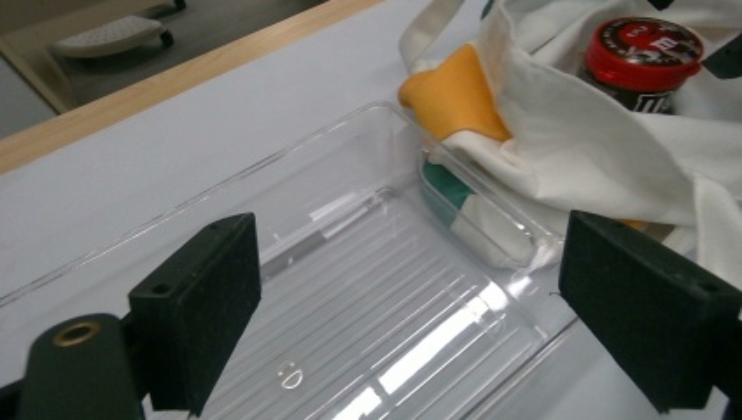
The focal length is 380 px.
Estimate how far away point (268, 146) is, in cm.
32.5
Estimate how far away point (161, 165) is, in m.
0.324
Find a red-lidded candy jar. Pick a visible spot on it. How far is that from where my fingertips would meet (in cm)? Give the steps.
Where the fingertips would meet: pixel (403, 235), depth ≈ 11.4 cm
Red-lidded candy jar: pixel (643, 56), depth ≈ 23.5 cm
Forward = object depth − fingertip depth = 23.5 − 11.4 = 12.1 cm
Right of the fingertips ≈ 16.0 cm
Down from the fingertips ≈ -10.3 cm
Distance = √(forward² + right² + down²) = √(12.1² + 16.0² + (-10.3)²) = 22.5 cm
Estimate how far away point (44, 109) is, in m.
1.170
